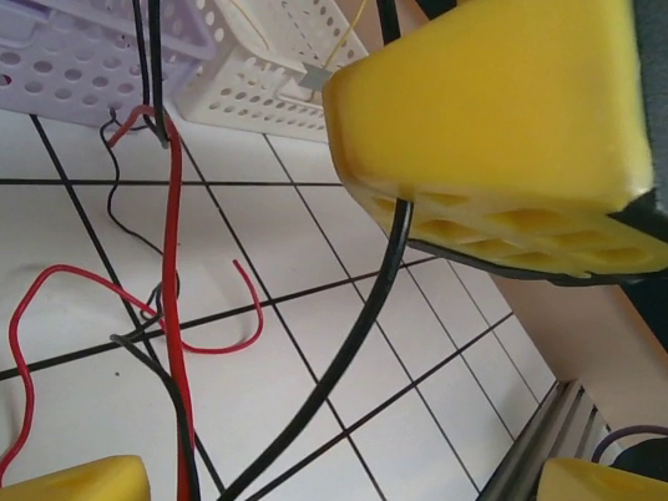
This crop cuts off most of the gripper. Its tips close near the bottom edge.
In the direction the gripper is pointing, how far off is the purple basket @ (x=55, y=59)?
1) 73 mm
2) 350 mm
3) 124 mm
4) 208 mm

4

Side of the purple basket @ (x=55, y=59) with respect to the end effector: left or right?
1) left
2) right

1

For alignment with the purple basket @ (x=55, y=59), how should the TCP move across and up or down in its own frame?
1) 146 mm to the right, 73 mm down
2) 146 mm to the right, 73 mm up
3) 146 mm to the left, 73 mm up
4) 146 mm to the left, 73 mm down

3

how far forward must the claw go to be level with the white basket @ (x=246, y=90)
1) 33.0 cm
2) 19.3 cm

1

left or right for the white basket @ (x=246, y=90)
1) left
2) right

1

